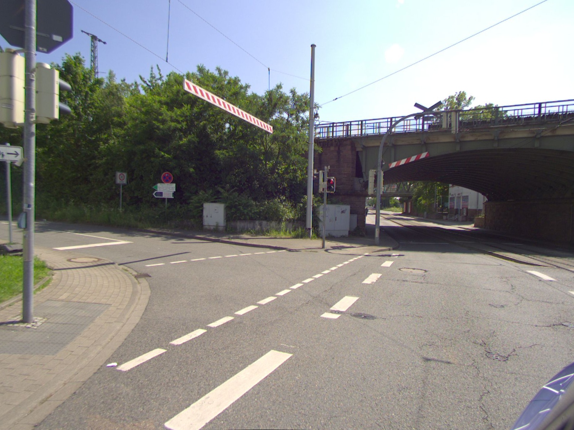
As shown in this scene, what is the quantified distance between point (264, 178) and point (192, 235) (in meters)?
5.87

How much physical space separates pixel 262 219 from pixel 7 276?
1315 cm

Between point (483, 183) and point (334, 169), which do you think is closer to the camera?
point (334, 169)

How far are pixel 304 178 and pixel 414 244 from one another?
8.18 m

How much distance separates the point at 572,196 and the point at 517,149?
7.59 meters

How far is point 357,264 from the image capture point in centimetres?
1074

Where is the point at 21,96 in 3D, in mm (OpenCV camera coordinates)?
(-3262, -1394, 4187)

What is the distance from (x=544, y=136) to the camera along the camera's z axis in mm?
18201

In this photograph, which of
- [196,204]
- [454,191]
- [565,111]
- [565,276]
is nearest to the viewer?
[565,276]

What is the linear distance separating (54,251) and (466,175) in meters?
33.2

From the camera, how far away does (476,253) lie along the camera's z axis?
1444 cm

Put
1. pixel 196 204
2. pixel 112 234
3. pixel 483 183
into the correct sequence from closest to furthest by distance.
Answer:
1. pixel 112 234
2. pixel 196 204
3. pixel 483 183

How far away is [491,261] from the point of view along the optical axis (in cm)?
1207

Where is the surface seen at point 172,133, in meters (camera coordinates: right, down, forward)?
(-6.37, -4.36, 19.36)

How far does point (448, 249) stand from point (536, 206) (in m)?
17.3

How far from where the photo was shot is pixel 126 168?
20915 mm

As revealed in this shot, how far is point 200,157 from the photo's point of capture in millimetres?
21191

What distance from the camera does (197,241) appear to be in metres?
14.4

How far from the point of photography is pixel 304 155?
23.5 metres

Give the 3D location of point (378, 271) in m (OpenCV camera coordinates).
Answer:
(2.35, 1.41, 9.34)

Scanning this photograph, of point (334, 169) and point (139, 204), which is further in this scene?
point (334, 169)

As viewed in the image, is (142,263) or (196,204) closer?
(142,263)

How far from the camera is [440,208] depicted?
223 feet
